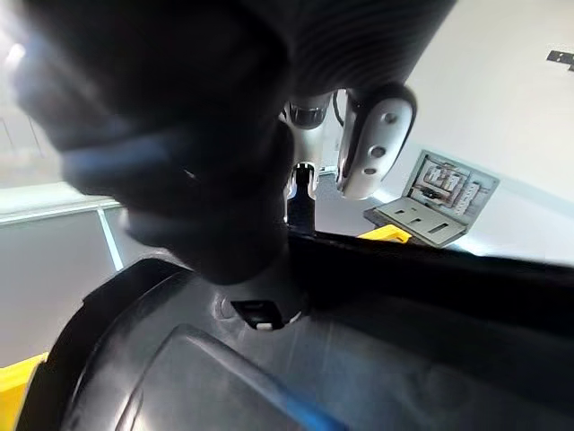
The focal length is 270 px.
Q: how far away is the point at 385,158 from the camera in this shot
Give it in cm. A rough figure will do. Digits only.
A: 10
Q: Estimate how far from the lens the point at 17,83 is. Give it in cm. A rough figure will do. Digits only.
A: 4
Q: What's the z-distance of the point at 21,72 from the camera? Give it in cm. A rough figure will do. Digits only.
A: 4
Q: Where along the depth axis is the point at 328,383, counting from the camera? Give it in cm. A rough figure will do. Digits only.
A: 10
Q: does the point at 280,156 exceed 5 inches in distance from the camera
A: nope
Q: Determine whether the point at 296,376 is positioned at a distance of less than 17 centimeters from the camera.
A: yep
